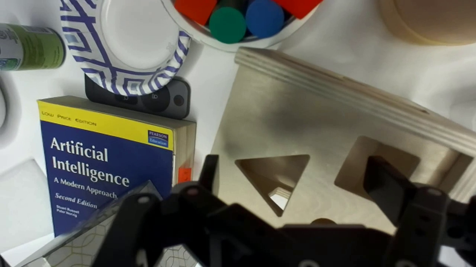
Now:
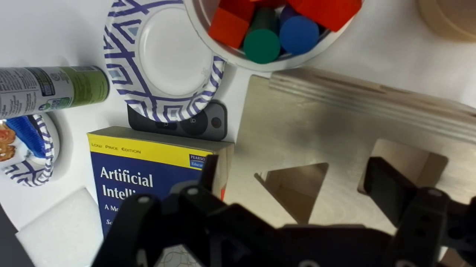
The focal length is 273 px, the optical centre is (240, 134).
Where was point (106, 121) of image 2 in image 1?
[61, 89]
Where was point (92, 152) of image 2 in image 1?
[42, 121]
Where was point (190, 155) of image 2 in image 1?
[149, 131]
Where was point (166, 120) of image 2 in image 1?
[126, 93]
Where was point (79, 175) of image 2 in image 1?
[27, 145]
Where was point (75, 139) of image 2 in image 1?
[24, 106]
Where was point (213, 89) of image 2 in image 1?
[177, 65]
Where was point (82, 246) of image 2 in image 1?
[28, 220]
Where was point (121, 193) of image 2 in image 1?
[73, 166]
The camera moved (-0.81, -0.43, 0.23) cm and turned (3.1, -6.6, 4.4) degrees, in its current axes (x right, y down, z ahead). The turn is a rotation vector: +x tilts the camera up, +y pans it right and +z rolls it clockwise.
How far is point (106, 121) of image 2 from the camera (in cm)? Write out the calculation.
In image 1: (61, 89)
Lens distortion: small
With the camera's turn undone = (61, 89) rotated by (-3.1, 6.6, -4.4) degrees = (102, 118)
Disparity in x = 102 − 106 = -4 px, too small to triangulate
Depth by eye ≈ 38.8 cm
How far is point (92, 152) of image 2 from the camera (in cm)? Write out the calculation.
In image 1: (42, 121)
Lens distortion: small
With the camera's turn undone = (42, 121) rotated by (-3.1, 6.6, -4.4) degrees = (87, 149)
Disparity in x = 87 − 92 = -5 px, too small to triangulate
Depth by eye ≈ 35.3 cm
